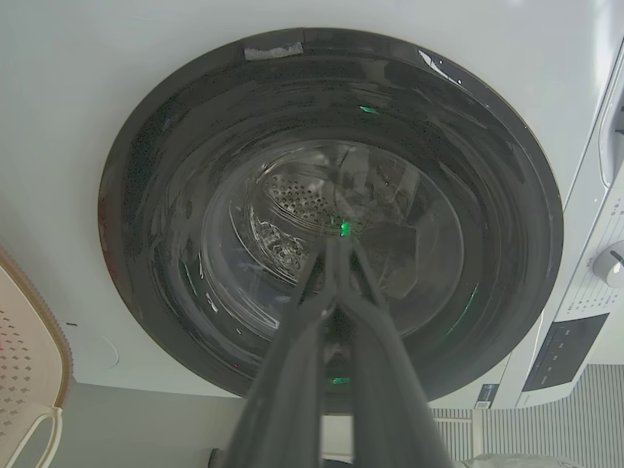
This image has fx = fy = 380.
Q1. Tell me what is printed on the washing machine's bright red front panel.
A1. The front panel is white, not red.

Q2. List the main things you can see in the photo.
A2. Washing machine, perforated basket, gripper

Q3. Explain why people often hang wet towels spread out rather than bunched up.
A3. Spreading them out exposes more of the fabric to air, so they dry faster and are less likely to smell musty.

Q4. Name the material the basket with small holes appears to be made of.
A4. Plastic

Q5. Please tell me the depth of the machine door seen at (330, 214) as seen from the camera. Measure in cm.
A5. Approximately 47.2cm.

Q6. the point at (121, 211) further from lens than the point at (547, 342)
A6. No.

